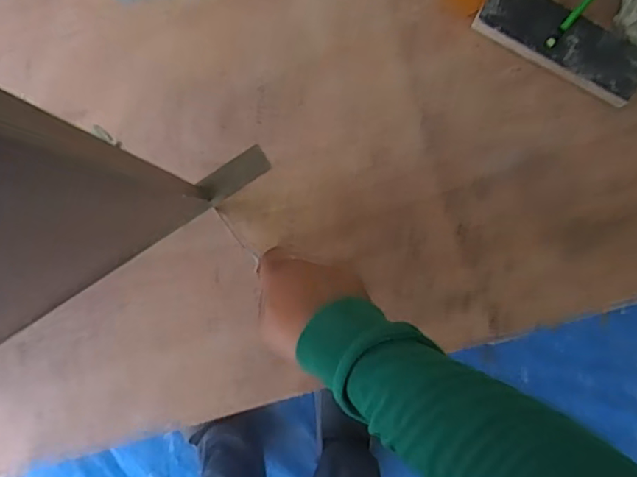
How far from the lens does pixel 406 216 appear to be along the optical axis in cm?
57.5

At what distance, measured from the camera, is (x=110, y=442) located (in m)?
0.56

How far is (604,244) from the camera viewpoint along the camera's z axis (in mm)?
582

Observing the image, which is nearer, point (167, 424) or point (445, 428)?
point (445, 428)

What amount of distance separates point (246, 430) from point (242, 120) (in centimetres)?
73.3

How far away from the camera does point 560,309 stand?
58.0 centimetres

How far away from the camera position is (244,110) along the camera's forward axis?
570 mm

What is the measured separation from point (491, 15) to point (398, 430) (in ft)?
1.39

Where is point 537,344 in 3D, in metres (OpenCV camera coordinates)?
(0.475, 0.231, 1.215)

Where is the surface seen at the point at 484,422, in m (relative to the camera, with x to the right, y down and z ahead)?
(0.099, 0.110, 0.334)

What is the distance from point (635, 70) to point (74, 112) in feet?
1.87

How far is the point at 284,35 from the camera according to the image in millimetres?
567

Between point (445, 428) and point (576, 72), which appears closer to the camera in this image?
point (445, 428)

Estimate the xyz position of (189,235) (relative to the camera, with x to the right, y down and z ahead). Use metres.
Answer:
(-0.128, -0.003, 0.566)

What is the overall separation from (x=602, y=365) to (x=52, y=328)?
3.750ft

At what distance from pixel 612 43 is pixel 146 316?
549mm

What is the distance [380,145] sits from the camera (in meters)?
0.57

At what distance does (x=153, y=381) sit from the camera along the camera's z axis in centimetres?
56.2

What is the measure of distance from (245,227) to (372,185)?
0.14 meters

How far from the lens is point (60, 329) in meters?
0.56

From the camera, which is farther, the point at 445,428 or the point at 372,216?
the point at 372,216
